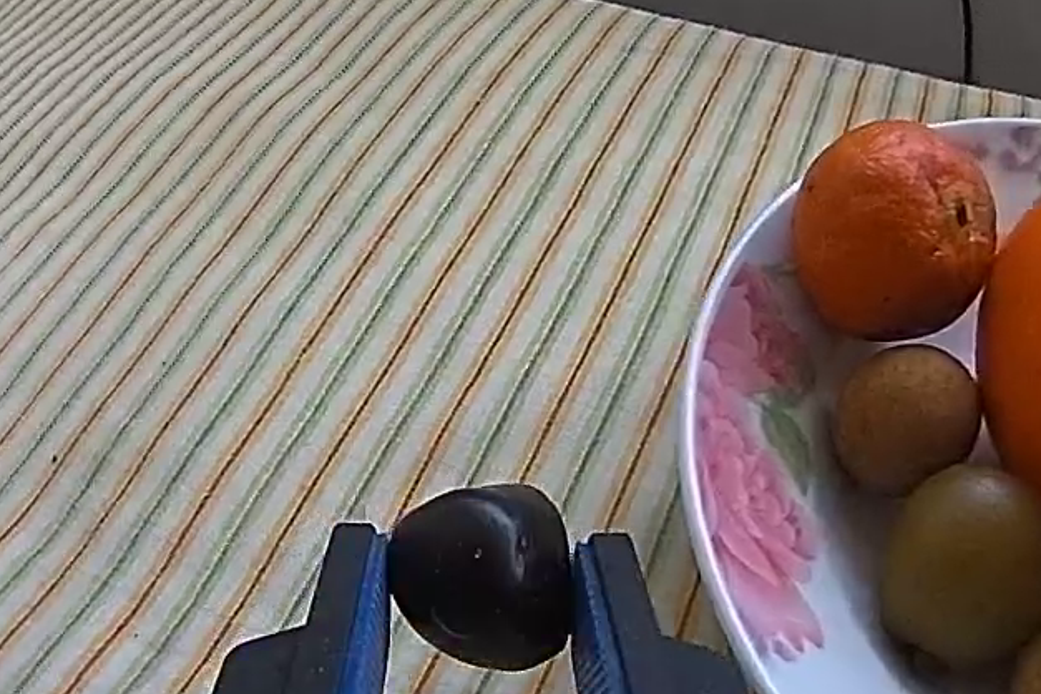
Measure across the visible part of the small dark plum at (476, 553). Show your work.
Actual size: about 2.2 cm
Edges: (469, 489), (491, 670)
Size in the image = sqrt((491 - 469)^2 + (670 - 489)^2) = 182 px
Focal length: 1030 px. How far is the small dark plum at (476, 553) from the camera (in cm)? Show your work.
Depth = focal length * actual size / size in the image = 1030 * 2.2 / 182 = 12.5 cm
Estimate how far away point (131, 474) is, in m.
0.202
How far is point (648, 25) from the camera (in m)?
0.304
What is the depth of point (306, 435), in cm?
20.6
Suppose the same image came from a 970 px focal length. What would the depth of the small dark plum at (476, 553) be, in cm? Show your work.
Depth = focal length * actual size / size in the image = 970 * 2.2 / 182 = 11.7 cm
